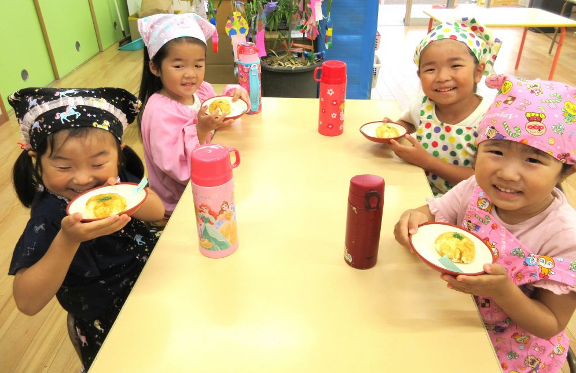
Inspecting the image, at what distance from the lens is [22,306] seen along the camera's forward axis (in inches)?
35.3

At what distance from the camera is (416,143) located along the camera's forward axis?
4.15 ft

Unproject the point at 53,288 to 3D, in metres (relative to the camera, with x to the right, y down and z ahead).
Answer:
(-0.50, 0.22, 0.89)

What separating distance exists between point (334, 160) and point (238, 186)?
32 centimetres

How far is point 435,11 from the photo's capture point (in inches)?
164

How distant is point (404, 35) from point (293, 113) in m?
4.85

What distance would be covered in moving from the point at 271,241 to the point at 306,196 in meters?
0.21

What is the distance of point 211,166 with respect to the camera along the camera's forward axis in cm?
81

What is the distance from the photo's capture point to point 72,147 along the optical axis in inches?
36.8

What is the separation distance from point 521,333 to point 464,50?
833 millimetres

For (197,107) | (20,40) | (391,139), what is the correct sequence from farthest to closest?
(20,40) → (197,107) → (391,139)

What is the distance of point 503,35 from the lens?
576cm

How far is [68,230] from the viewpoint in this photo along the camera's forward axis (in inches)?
31.6

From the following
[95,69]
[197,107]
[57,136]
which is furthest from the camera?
[95,69]

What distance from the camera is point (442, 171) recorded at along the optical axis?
130cm

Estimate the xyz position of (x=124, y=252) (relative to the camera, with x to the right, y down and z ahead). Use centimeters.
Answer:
(-45, 18, 115)

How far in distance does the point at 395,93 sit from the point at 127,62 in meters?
2.89

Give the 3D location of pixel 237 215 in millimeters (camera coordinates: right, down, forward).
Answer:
(-130, 74, 1061)

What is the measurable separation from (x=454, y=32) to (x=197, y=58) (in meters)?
0.86

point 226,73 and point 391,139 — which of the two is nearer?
point 391,139

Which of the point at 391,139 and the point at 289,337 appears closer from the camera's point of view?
the point at 289,337

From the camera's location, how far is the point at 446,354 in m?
0.71

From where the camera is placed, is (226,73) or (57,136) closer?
(57,136)
